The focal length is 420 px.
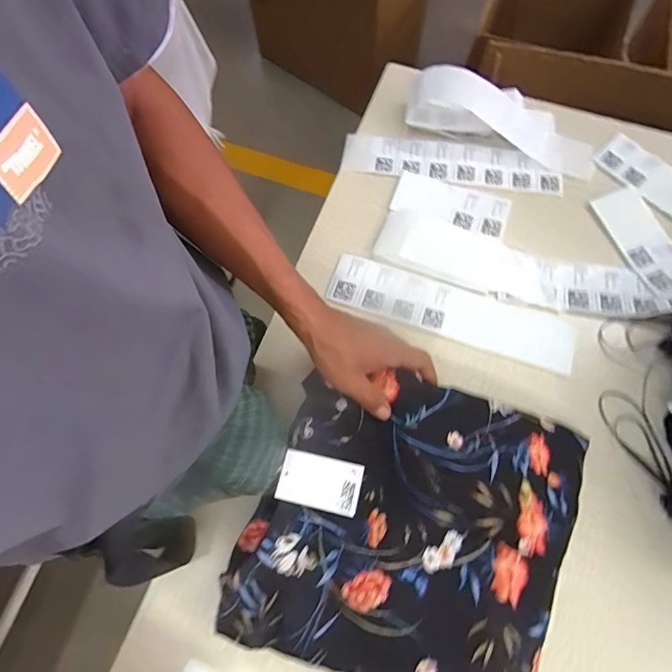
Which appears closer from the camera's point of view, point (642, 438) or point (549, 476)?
point (549, 476)

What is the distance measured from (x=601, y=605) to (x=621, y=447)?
0.161 m

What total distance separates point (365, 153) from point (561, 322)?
1.119 feet

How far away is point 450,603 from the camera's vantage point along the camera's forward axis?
1.167 feet

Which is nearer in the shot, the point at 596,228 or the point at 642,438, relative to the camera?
the point at 642,438

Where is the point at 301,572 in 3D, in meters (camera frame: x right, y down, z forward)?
(-0.031, 0.215, 0.378)

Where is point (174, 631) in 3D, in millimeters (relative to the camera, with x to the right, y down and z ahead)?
(-157, 289, 408)

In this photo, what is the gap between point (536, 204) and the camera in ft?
1.842

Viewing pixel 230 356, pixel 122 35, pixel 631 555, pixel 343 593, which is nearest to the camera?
pixel 122 35

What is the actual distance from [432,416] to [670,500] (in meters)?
0.254

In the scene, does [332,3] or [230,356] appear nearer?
[230,356]

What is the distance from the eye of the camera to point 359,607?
1.178 feet

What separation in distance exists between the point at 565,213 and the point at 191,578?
24.53 inches

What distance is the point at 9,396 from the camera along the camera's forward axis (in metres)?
0.200

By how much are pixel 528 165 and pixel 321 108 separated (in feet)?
4.155

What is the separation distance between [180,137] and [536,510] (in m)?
0.448

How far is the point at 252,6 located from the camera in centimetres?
151.1

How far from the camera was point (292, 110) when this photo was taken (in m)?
1.679

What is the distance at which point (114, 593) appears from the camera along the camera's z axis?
119.2 centimetres

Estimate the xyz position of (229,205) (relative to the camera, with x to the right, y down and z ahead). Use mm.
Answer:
(-89, -110, 360)

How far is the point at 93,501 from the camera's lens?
28.3 cm

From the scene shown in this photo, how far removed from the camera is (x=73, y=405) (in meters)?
0.228

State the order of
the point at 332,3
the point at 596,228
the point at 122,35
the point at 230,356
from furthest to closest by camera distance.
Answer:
the point at 332,3
the point at 596,228
the point at 230,356
the point at 122,35
